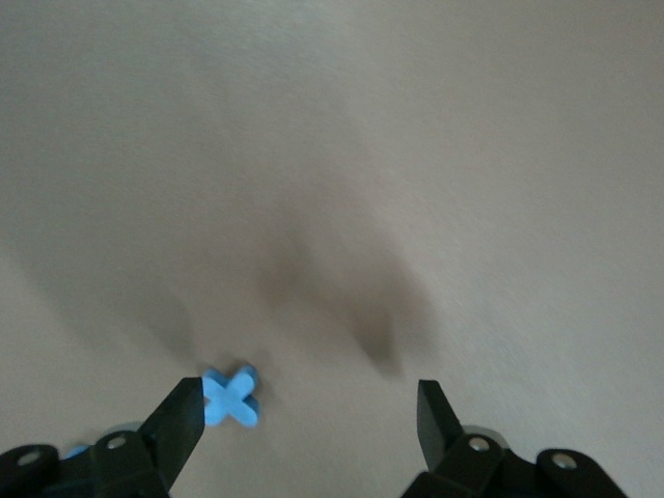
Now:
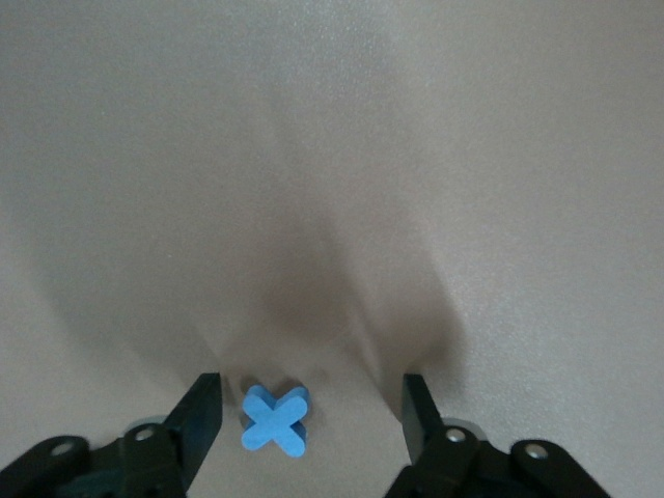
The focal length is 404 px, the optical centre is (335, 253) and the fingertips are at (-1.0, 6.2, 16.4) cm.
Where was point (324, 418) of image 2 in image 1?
[272, 390]
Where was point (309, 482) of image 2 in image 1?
[268, 448]
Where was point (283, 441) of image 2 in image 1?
[238, 414]
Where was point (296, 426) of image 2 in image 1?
[247, 400]
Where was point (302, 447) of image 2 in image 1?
[255, 418]
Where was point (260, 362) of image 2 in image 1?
[214, 348]
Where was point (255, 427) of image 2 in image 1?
[212, 405]
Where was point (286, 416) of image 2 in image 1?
[237, 392]
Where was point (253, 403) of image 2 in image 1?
[208, 384]
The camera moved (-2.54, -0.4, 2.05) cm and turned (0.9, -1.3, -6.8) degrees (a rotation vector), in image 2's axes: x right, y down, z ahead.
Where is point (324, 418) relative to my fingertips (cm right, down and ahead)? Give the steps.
In image 1: (272, 390)
Lens distortion: small
With the camera's turn undone = (272, 390) rotated by (-0.9, 1.3, 6.8) degrees = (265, 389)
Parallax in x = 265 - 324 = -59 px
Pixels from centre = 265 - 335 = -70 px
Depth = (focal length · move right - pixels from centre · move ahead) / parallax = (404 · (-2.54) - (-70) · 2.05) / (-59) = (-1026.16 - (-143.5)) / (-59) = -882.66 / (-59) = 15.0 cm
Right of the camera = (x - centre x) · depth / focal length = (324 - 335) · 15.0 / 404 = -0.4 cm
Down from the camera = (y - centre y) · depth / focal length = (418 - 253) · 15.0 / 404 = 6.1 cm
From the fingertips = (right, down, depth) - fingertips = (-0.4, 6.1, 15.0) - (-1.0, 6.2, 16.4) = (0.6, -0.1, -1.4) cm
Between the fingers? yes
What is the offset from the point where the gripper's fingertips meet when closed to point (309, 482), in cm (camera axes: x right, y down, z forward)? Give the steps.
In image 1: (268, 448)
Lens distortion: small
With the camera's turn undone = (268, 448) rotated by (-0.9, 1.3, 6.8) degrees = (254, 446)
Parallax in x = 254 - 309 = -55 px
Pixels from centre = 254 - 335 = -81 px
Depth = (focal length · move right - pixels from centre · move ahead) / parallax = (404 · (-2.54) - (-81) · 2.05) / (-55) = (-1026.16 - (-166.05)) / (-55) = -860.11 / (-55) = 15.6 cm
Right of the camera = (x - centre x) · depth / focal length = (309 - 335) · 15.6 / 404 = -1.0 cm
Down from the camera = (y - centre y) · depth / focal length = (482 - 253) · 15.6 / 404 = 8.8 cm
From the fingertips = (right, down, depth) - fingertips = (-1.0, 8.8, 15.6) - (-1.0, 6.2, 16.4) = (0.0, 2.6, -0.8) cm
Between the fingers? no
